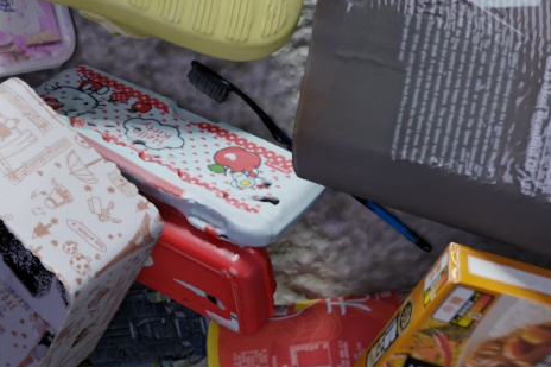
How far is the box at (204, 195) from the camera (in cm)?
66.7
